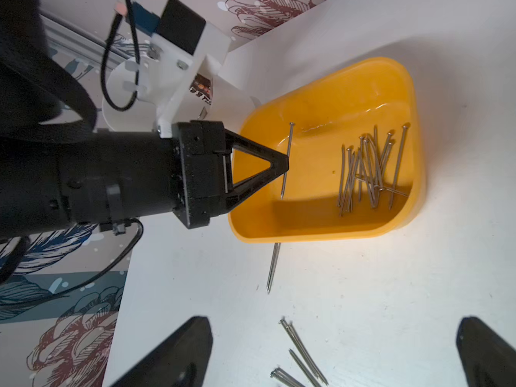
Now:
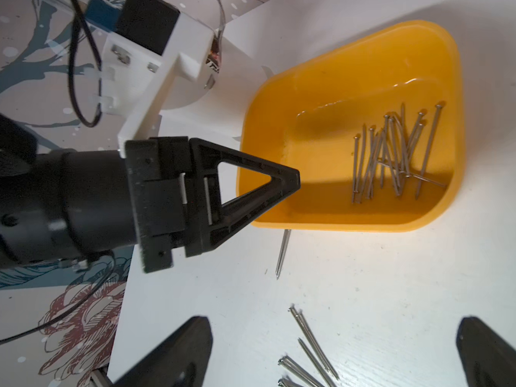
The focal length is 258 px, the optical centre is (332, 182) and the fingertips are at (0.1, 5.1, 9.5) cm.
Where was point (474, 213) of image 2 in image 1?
[439, 218]
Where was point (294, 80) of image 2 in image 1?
[280, 108]
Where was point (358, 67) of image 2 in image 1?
[334, 96]
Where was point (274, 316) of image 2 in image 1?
[266, 330]
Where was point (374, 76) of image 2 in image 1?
[349, 103]
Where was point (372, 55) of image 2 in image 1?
[345, 85]
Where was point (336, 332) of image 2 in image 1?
[324, 339]
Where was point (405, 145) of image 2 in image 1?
[378, 162]
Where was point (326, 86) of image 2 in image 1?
[307, 113]
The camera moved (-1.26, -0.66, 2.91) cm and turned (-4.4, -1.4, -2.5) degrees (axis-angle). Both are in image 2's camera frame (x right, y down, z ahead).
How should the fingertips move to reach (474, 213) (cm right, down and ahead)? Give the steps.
Match in image 1: (439, 218)
Lens distortion: small
Corrected for the turn = (439, 218) rotated by (4.4, 1.4, 2.5) degrees = (444, 203)
Disparity in x = 444 - 474 = -30 px
Pixels from centre = 444 - 332 = 112 px
Depth = (focal length · move right - pixels from centre · move ahead) / disparity = (258 · (-1.26) - 112 · 2.91) / (-30) = (-325.08 - 325.92) / (-30) = -651 / (-30) = 21.7 cm
Right of the camera = (x - centre x) · depth / focal length = (474 - 332) · 21.7 / 258 = 11.9 cm
Down from the camera = (y - centre y) · depth / focal length = (213 - 182) · 21.7 / 258 = 2.6 cm
From the fingertips = (right, down, depth) - fingertips = (11.9, 2.6, 21.7) - (0.1, 5.1, 9.5) = (11.8, -2.5, 12.2) cm
Between the fingers? no
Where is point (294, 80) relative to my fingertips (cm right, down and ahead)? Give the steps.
Match in image 1: (280, 108)
Lens distortion: small
Corrected for the turn = (280, 108) rotated by (4.4, 1.4, 2.5) degrees = (289, 84)
Disparity in x = 289 - 294 = -5 px, too small to triangulate
Depth ≈ 30.1 cm
Right of the camera ≈ -4.4 cm
Down from the camera ≈ -11.1 cm
From the fingertips = (right, down, depth) - fingertips = (-4.4, -11.1, 30.1) - (0.1, 5.1, 9.5) = (-4.5, -16.2, 20.6) cm
Between the fingers? no
